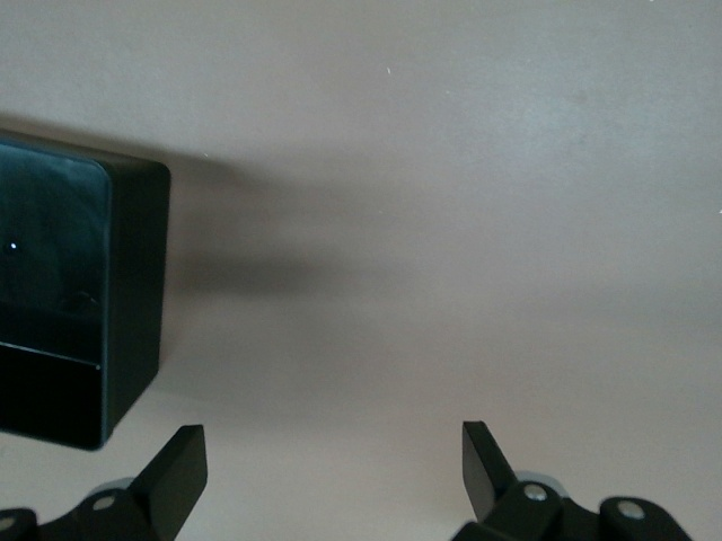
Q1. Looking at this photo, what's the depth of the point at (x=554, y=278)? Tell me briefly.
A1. Depth: 38.4 cm.

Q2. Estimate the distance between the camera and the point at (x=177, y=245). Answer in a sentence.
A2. I'd say 40.7 cm.

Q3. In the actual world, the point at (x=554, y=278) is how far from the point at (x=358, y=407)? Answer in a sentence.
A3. The distance is about 22.5 cm.

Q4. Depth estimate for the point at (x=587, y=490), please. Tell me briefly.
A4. Somewhere near 44.2 cm.

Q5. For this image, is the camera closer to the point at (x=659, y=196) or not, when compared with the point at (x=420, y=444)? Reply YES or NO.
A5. YES.

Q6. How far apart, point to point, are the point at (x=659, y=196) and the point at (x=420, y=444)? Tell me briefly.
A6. 31.6 cm

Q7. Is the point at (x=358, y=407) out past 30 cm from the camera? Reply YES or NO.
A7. YES.

